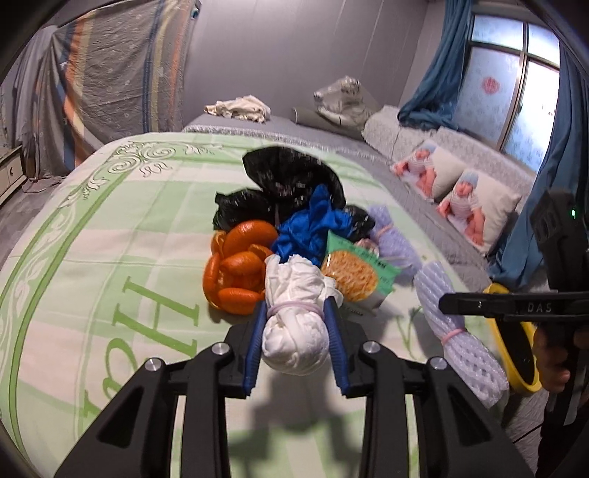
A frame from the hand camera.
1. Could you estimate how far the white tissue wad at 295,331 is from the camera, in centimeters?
9.5
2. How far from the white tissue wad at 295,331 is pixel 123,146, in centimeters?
54.1
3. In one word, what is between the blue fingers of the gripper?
Bundle
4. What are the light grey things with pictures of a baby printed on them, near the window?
pillows or cushions
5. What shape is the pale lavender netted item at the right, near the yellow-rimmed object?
It is a long, roughly cylindrical roll pinched in by a band around its middle.
